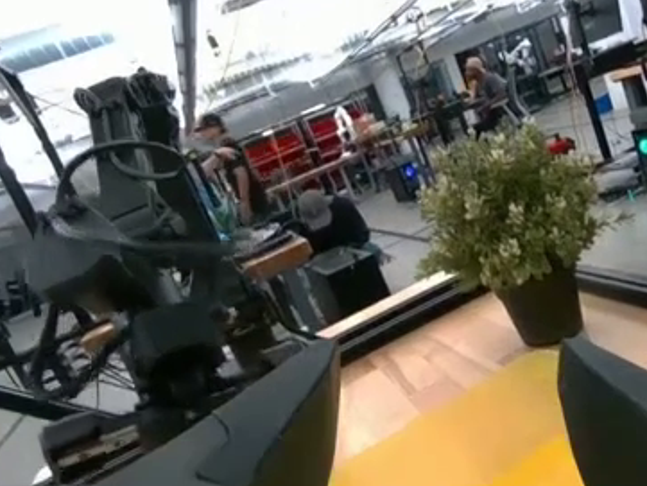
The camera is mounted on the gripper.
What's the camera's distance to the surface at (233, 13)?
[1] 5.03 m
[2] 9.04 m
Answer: [1]
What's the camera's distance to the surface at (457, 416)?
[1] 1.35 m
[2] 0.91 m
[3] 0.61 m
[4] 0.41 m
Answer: [4]
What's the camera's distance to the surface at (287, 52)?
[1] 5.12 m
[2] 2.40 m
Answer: [1]
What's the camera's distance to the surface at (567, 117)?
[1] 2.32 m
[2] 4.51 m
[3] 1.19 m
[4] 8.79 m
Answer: [2]
